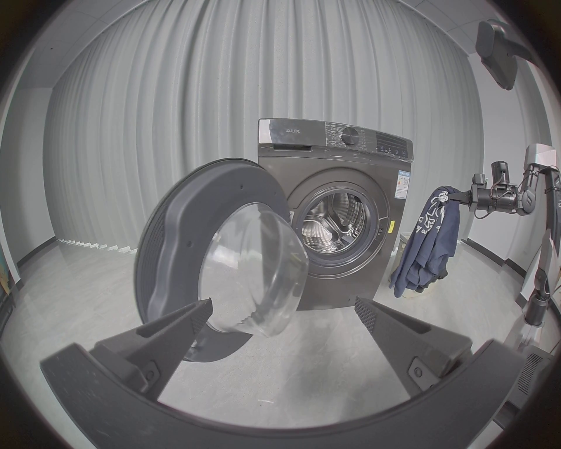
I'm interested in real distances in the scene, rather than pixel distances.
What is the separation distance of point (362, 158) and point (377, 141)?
3.56 inches

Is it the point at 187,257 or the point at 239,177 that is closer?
the point at 187,257

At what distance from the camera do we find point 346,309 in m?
0.712

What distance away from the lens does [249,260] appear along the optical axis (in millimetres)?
241

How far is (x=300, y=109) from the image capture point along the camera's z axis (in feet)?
2.767

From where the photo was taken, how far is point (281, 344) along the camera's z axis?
0.546 metres

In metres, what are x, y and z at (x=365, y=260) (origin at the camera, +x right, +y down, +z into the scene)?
(0.381, 0.166, 0.607)

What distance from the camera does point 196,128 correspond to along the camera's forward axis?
821 millimetres

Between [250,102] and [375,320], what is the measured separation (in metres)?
1.121

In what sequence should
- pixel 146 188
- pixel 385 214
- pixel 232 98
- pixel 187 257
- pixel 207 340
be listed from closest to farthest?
pixel 187 257 → pixel 207 340 → pixel 385 214 → pixel 232 98 → pixel 146 188

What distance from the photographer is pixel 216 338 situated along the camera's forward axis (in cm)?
23.4

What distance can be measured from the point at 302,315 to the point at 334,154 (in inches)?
28.94

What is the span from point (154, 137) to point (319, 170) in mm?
1139

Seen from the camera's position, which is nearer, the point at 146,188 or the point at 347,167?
the point at 347,167

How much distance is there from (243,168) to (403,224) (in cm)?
152.9

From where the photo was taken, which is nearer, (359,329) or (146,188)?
(359,329)

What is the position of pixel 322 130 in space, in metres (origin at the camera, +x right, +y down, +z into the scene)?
(0.135, -0.295, 0.427)

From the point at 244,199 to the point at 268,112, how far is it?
869 mm

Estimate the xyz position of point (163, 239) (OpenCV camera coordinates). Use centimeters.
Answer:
(-14.6, 2.0, 16.2)

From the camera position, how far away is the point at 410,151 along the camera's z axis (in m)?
0.433

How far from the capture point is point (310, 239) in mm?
835

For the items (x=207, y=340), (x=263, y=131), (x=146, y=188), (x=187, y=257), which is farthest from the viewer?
(x=146, y=188)

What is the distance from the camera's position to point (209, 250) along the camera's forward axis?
0.209m
